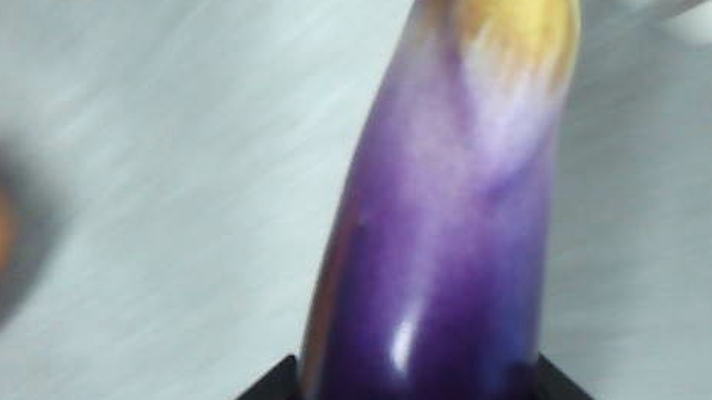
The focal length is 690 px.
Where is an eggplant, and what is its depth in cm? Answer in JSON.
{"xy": [438, 304], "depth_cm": 8.5}
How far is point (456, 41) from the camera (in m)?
0.095
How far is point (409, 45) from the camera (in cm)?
10.1
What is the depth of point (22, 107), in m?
0.257
